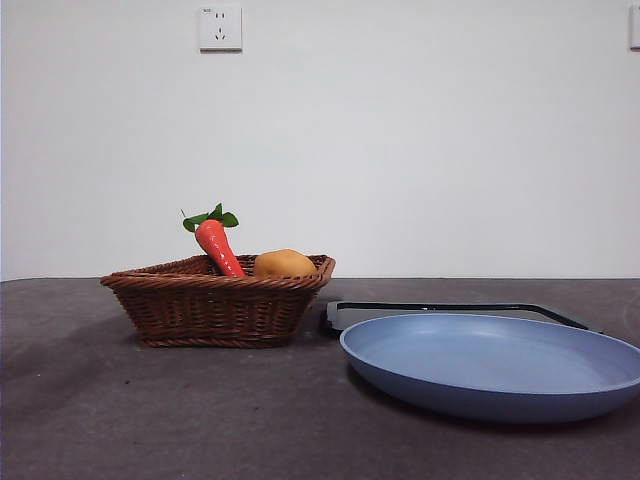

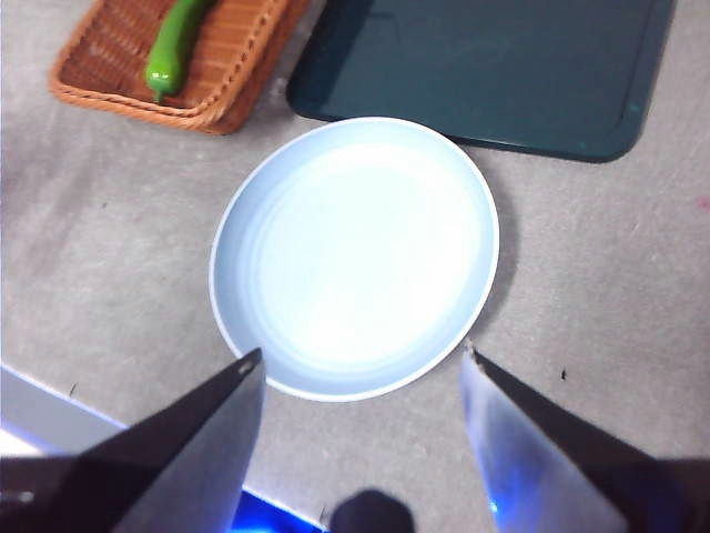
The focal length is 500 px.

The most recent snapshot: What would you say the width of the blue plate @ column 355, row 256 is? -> 7.8 inches
